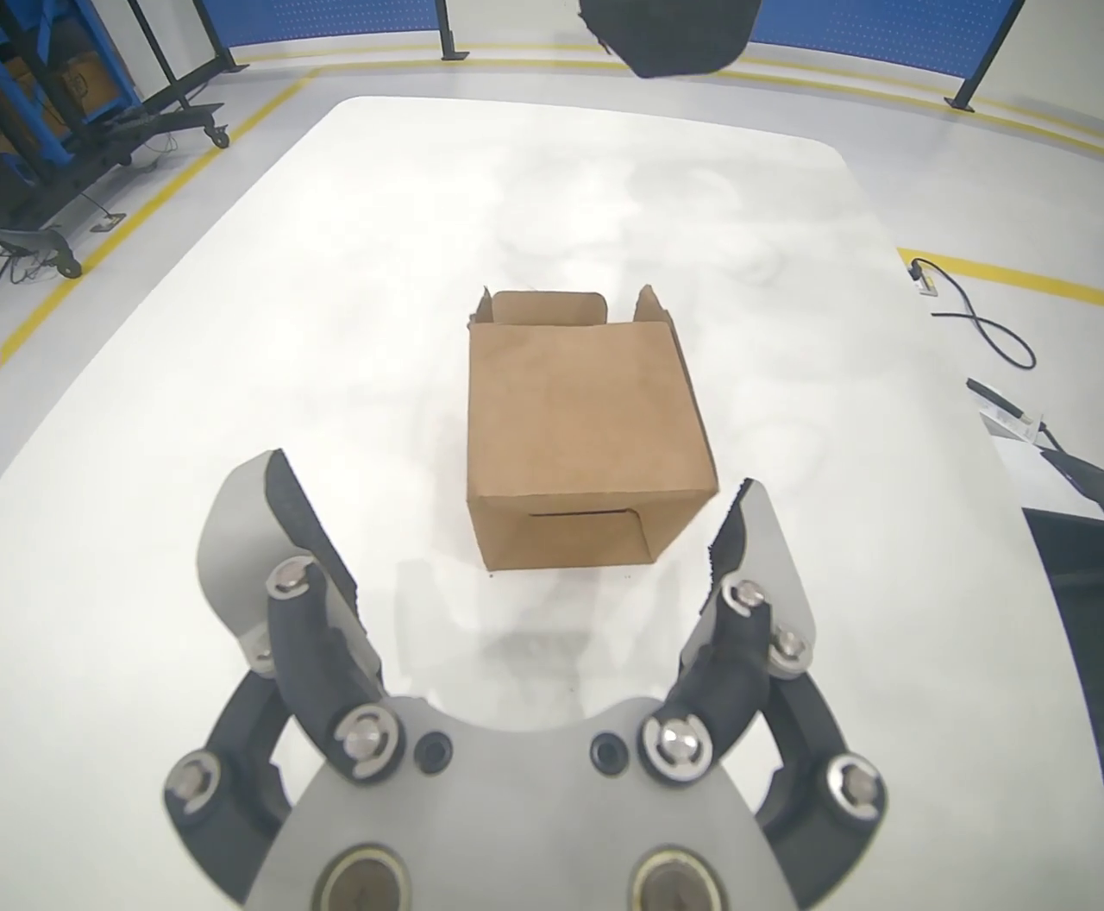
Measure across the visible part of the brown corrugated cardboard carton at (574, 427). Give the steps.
True size ≈ 8.0 cm
Edges: (469, 431), (701, 424)
Size in pixels = √((701 - 469)² + (431 - 424)²) = 232 px
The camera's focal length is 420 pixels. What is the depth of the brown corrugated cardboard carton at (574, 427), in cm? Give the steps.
Depth = focal length × true size / size in pixels = 420 × 8.0 / 232 = 14.5 cm
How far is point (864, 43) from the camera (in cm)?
192.4
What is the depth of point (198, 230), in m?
1.46
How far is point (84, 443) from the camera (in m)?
0.23
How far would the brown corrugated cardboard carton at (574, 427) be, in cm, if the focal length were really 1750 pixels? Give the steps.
Depth = focal length × true size / size in pixels = 1750 × 8.0 / 232 = 60.3 cm
